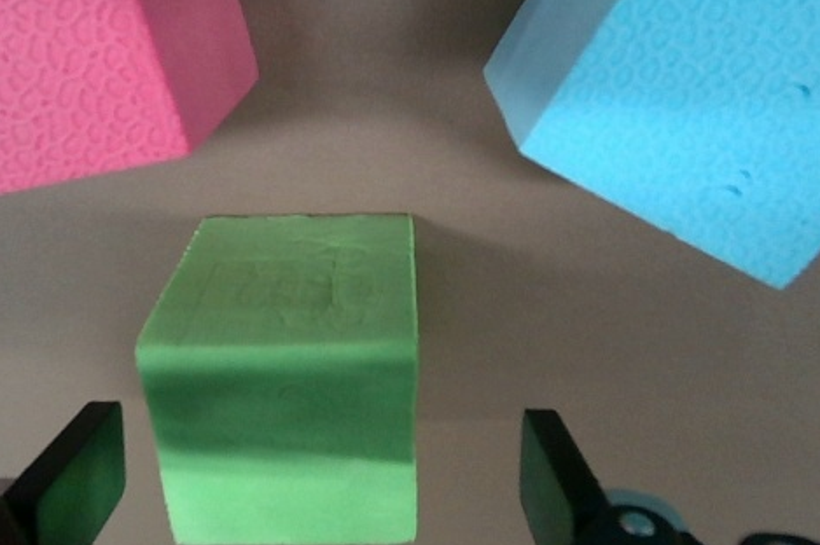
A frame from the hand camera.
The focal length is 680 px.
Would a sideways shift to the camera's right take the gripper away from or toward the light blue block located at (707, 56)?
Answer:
Toward.
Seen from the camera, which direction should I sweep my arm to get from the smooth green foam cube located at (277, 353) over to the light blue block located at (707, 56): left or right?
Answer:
Right.
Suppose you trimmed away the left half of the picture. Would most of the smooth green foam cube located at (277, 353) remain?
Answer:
No.
